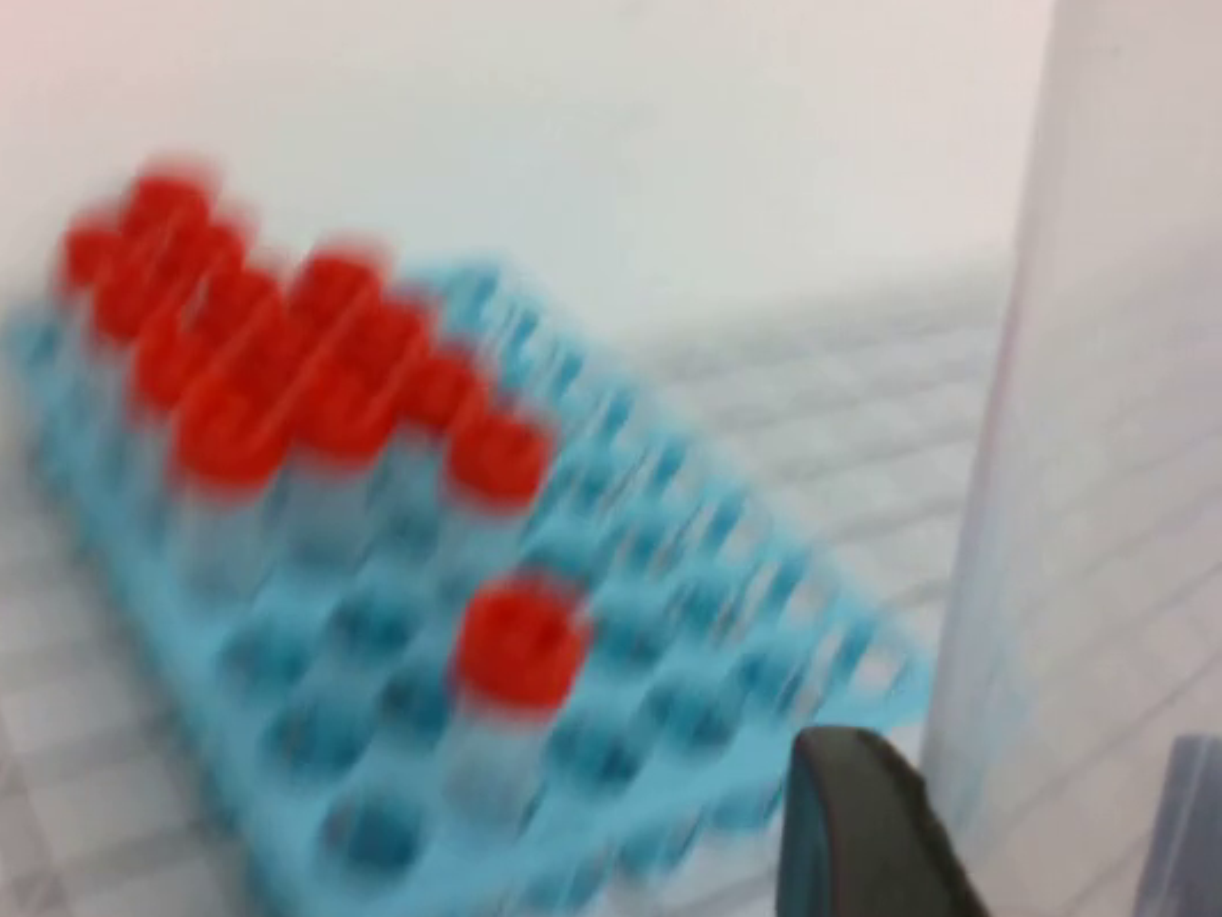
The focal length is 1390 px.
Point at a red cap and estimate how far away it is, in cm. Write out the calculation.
Pixel: (521, 640)
Endpoints: (502, 710), (541, 582)
Apparent size = √((541 - 502)² + (710 - 582)²) = 134 px
True size ≈ 3.1 cm
Depth = focal length · true size / apparent size = 1390 · 3.1 / 134 = 32.2 cm
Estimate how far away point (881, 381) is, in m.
0.640
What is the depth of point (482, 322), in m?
0.536
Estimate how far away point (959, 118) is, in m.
0.676
